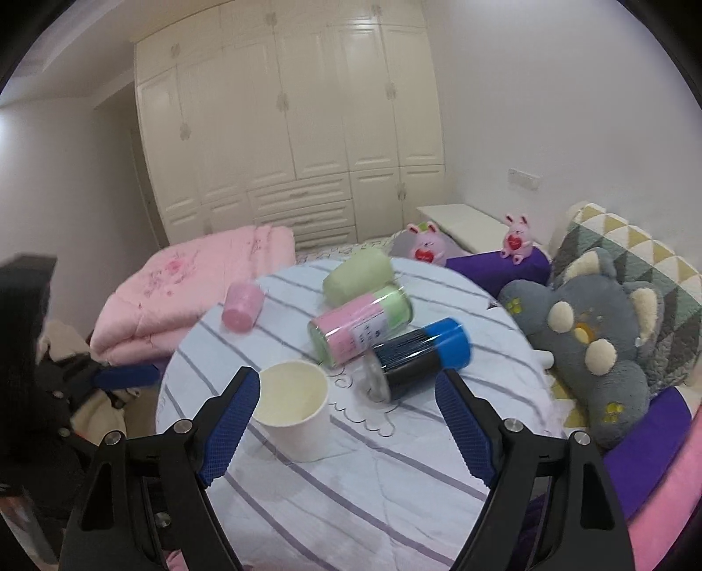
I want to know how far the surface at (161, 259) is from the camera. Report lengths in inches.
The depth is 50.5 inches.

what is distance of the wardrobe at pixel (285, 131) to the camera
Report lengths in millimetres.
Roughly 1661 millimetres.

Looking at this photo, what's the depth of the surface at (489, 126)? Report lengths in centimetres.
Estimated at 120.2 centimetres.

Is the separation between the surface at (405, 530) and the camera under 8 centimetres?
No.

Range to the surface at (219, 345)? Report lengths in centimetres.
I'd estimate 40.6 centimetres.

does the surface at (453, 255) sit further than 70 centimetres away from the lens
Yes.

